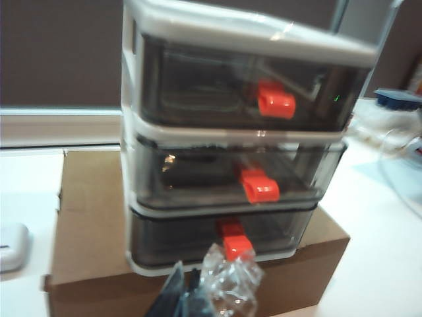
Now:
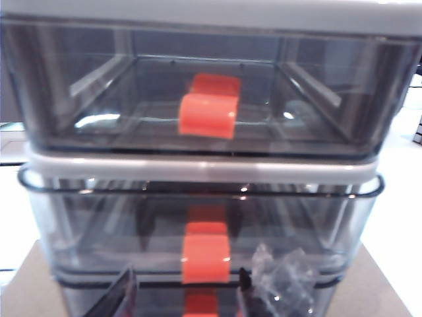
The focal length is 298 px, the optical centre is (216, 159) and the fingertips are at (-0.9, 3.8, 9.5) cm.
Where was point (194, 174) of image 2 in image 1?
[253, 139]
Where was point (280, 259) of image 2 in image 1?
[285, 195]
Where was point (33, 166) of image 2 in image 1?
[148, 133]
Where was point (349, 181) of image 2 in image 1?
[327, 143]
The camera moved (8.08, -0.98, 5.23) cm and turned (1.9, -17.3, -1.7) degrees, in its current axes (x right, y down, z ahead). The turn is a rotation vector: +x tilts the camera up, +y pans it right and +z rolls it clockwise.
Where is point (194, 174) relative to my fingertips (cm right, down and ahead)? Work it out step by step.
Match in image 1: (253, 139)
Lens distortion: small
Without the rotation = (253, 139) rotated by (-1.9, 17.3, 1.7) degrees = (351, 150)
Disparity in x = 351 - 194 = 157 px
Pixels from centre = 351 - 216 = 135 px
Depth = (focal length × move right - pixels from centre × move ahead) / disparity = (298 × 8.08 - 135 × 5.23) / 157 = (2407.84 - 706.05) / 157 = 1701.79 / 157 = 10.8 cm
Right of the camera = (x - centre x) × depth / focal length = (194 - 216) × 10.8 / 298 = -0.8 cm
Down from the camera = (y - centre y) × depth / focal length = (174 - 159) × 10.8 / 298 = 0.5 cm
Offset = (right, down, depth) - fingertips = (-0.8, 0.5, 10.8) - (-0.9, 3.8, 9.5) = (0.1, -3.3, 1.3) cm
Between the fingers? no
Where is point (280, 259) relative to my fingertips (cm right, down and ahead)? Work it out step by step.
Match in image 1: (285, 195)
Lens distortion: small
Without the rotation = (285, 195) rotated by (-1.9, 17.3, 1.7) degrees = (390, 214)
Disparity in x = 390 - 280 = 110 px
Pixels from centre = 390 - 216 = 174 px
Depth = (focal length × move right - pixels from centre × move ahead) / disparity = (298 × 8.08 - 174 × 5.23) / 110 = (2407.84 - 910.02) / 110 = 1497.82 / 110 = 13.6 cm
Right of the camera = (x - centre x) × depth / focal length = (280 - 216) × 13.6 / 298 = 2.9 cm
Down from the camera = (y - centre y) × depth / focal length = (259 - 159) × 13.6 / 298 = 4.6 cm
Offset = (right, down, depth) - fingertips = (2.9, 4.6, 13.6) - (-0.9, 3.8, 9.5) = (3.8, 0.8, 4.1) cm
Between the fingers? no
